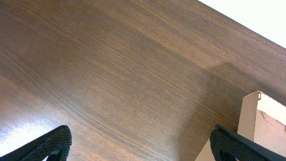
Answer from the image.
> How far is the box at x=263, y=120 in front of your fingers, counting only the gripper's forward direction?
17.6 centimetres
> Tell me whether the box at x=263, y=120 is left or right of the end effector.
right
